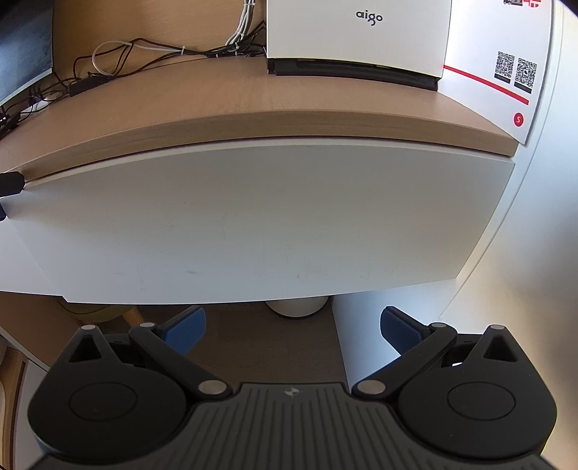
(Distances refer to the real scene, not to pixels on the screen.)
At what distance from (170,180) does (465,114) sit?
25.6 centimetres

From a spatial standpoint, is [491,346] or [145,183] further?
[145,183]

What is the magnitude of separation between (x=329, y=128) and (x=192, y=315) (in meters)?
0.136

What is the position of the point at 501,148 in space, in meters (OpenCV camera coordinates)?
(0.175, -0.085, 0.169)

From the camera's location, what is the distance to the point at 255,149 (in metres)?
0.159

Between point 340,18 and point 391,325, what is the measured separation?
0.947 feet

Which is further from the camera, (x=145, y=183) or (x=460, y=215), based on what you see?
(x=460, y=215)

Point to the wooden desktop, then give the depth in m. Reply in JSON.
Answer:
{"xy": [289, 119], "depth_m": 0.156}

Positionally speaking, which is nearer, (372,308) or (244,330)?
(372,308)

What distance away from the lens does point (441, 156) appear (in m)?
0.172

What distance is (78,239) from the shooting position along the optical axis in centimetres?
18.2

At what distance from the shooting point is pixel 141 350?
0.072 meters

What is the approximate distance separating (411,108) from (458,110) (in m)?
0.072

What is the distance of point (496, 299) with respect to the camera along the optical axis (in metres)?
0.222

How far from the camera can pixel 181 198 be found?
17.5 centimetres

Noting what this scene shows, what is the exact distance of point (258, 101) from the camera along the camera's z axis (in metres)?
0.169

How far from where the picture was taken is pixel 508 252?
203mm

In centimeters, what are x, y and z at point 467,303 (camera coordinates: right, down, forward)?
(20.6, 6.6, 27.2)
